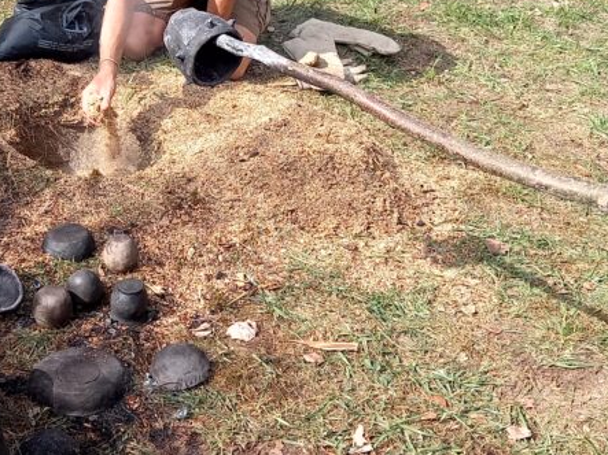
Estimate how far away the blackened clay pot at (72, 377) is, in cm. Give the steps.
Endpoints: (27, 381), (128, 381)
Real size ≈ 31.0 cm
Size in pixels = 128 - 27 = 101 px
Focal length ≈ 850 px
Distance = focal length * real size / size in pixels = 850 * 31.0 / 101 = 260.9 cm
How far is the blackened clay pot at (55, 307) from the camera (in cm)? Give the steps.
Endpoints: (53, 285), (53, 329)
Real size ≈ 14.7 cm
Size in pixels = 329 - 285 = 44 px
Distance = focal length * real size / size in pixels = 850 * 14.7 / 44 = 284.0 cm
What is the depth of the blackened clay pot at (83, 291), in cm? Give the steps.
Endpoints: (76, 270), (97, 306)
Real size ≈ 14.3 cm
Size in pixels = sqrt((97 - 76)^2 + (306 - 270)^2) = 42 px
Distance = focal length * real size / size in pixels = 850 * 14.3 / 42 = 289.4 cm
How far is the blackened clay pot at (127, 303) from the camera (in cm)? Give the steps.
Endpoints: (130, 278), (130, 323)
Real size ≈ 15.4 cm
Size in pixels = 323 - 278 = 45 px
Distance = focal length * real size / size in pixels = 850 * 15.4 / 45 = 290.9 cm
